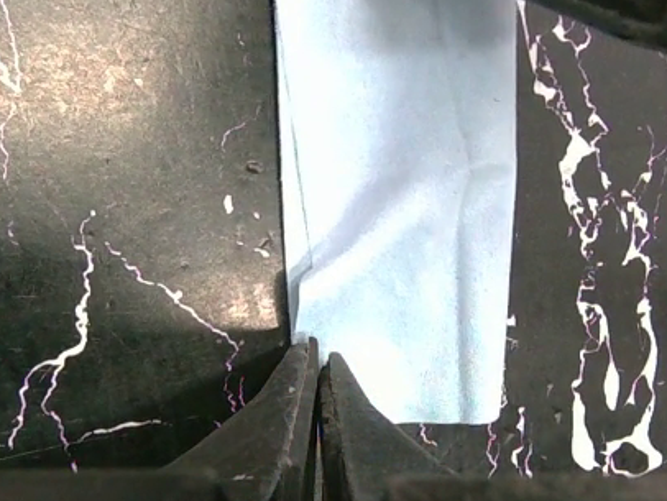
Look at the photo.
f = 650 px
- how far away is the point at <161, 434> from the camera in this shot
- 13.6cm
- At what distance from the camera does the point at <173, 441> appear?
- 13.8cm
- Depth comparison between the point at <91, 86> and the point at <593, 86>: which is farther?
- the point at <593, 86>
